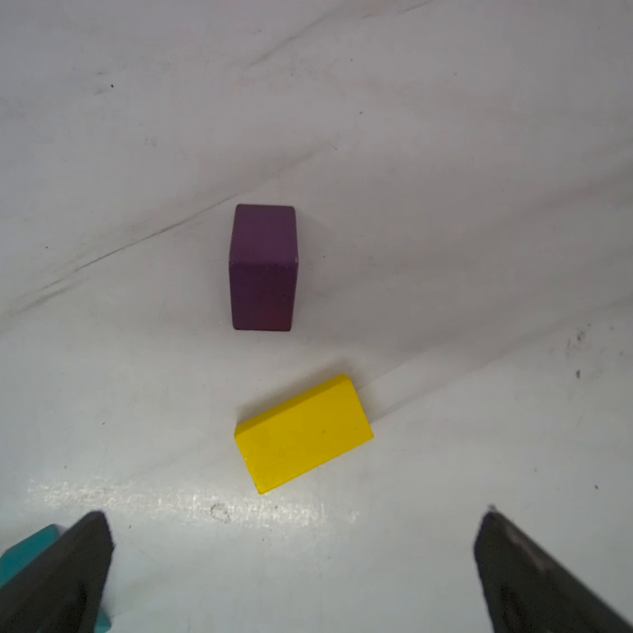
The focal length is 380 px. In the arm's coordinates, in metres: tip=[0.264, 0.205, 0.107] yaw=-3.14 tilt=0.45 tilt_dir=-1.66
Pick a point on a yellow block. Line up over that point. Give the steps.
Yellow block: at (303, 433)
Where the gripper would land: (279, 429)
Gap right in the picture: about 0.011 m
Gap up in the picture: about -0.002 m
Picture right, in the arm's axes = (cos(yaw), sin(yaw)) = (cos(-3.14), sin(-3.14)) = (-1.000, -0.002)
Picture up, in the arm's axes = (-sin(yaw), cos(yaw)) = (0.002, -1.000)
Move = gap right * picture right + gap up * picture up = 0.011 * (-1.000, -0.002) + (-0.002) * (0.002, -1.000) = (-0.011, 0.002) m
Goal = tip + move = (0.264, 0.205) + (-0.011, 0.002) = (0.253, 0.207) m
Distance to move = sqrt((-0.011)^2 + 0.002^2) = 0.011 m
Lined up already (within 0.02 m)? 0.011 < 0.02, so yes
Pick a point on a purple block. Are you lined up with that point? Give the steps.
Purple block: at (263, 267)
Where the gripper would land: (279, 429)
Gap right in the picture: about -0.008 m
Gap up in the picture: about 0.069 m
Picture right, in the arm's axes = (cos(yaw), sin(yaw)) = (cos(-3.14), sin(-3.14)) = (-1.000, -0.002)
Picture up, in the arm's axes = (-sin(yaw), cos(yaw)) = (0.002, -1.000)
Move = gap right * picture right + gap up * picture up = -0.008 * (-1.000, -0.002) + 0.069 * (0.002, -1.000) = (0.008, -0.069) m
Goal = tip + move = (0.264, 0.205) + (0.008, -0.069) = (0.272, 0.136) m
Distance to move = sqrt(0.008^2 + (-0.069)^2) = 0.069 m
Lined up (within 0.02 m)? 0.069 >= 0.02, so no
